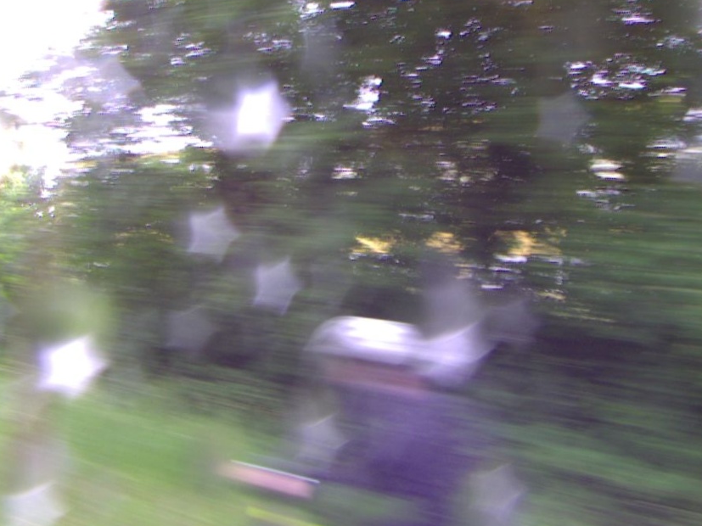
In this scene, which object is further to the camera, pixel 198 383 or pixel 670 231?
pixel 198 383

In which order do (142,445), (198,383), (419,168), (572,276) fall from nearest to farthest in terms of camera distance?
(142,445) < (572,276) < (419,168) < (198,383)

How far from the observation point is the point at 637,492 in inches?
286

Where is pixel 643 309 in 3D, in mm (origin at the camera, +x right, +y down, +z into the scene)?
(2778, 433, 8054)

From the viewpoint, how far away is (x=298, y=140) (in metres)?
8.30

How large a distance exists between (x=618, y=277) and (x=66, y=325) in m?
8.30

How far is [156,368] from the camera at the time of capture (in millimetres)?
11428

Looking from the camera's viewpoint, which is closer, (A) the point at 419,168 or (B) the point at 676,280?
(B) the point at 676,280

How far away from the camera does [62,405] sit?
8.39 m

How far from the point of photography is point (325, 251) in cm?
891

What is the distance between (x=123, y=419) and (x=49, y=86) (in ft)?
9.99

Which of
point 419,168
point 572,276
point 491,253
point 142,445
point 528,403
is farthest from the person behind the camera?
point 491,253

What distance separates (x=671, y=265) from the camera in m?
7.88

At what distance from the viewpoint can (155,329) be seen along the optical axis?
1154 centimetres

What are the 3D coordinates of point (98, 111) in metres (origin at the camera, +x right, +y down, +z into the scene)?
(-3.16, -1.81, 10.66)

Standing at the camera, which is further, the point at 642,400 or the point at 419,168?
the point at 419,168

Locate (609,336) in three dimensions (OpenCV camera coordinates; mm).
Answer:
(2720, 751, 8832)

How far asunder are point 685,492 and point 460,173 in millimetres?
5390

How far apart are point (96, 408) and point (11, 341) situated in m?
7.59

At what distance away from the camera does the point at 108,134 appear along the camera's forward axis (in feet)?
35.7

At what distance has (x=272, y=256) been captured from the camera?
8673mm

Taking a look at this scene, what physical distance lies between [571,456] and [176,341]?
6.12 metres

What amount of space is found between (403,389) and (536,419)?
20.5 ft
